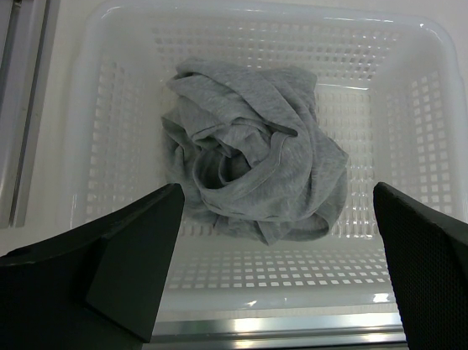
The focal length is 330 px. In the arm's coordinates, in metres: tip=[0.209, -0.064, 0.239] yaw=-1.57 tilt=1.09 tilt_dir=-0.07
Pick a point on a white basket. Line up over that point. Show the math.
White basket: pixel (391, 96)
Where the gripper would land: (256, 204)
Gap right in the picture ≈ 0.161 m
Gap up in the picture ≈ 0.129 m
Picture right, in the arm's axes = (cos(yaw), sin(yaw)) = (cos(-1.57), sin(-1.57)) = (0.001, -1.000)
Picture up, in the arm's axes = (-sin(yaw), cos(yaw)) = (1.000, 0.001)
Move = gap right · picture right + gap up · picture up = 0.161 · (0.001, -1.000) + 0.129 · (1.000, 0.001) = (0.129, -0.161) m
Target = tip + move = (0.209, -0.064) + (0.129, -0.161) = (0.338, -0.225) m
Distance to move = √(0.129² + (-0.161)²) = 0.206 m
Lined up to begin with (within 0.02 m)? 0.206 ≥ 0.02, so no
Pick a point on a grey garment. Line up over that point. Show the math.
Grey garment: pixel (256, 167)
Where the gripper would land: (256, 204)
Gap right in the picture ≈ -0.001 m
Gap up in the picture ≈ 0.028 m
Picture right, in the arm's axes = (cos(yaw), sin(yaw)) = (cos(-1.57), sin(-1.57)) = (0.001, -1.000)
Picture up, in the arm's axes = (-sin(yaw), cos(yaw)) = (1.000, 0.001)
Move = gap right · picture right + gap up · picture up = -0.001 · (0.001, -1.000) + 0.028 · (1.000, 0.001) = (0.028, 0.001) m
Target = tip + move = (0.209, -0.064) + (0.028, 0.001) = (0.237, -0.063) m
Distance to move = √(0.028² + 0.001²) = 0.028 m
Lined up to begin with (within 0.02 m)? 0.028 ≥ 0.02, so no
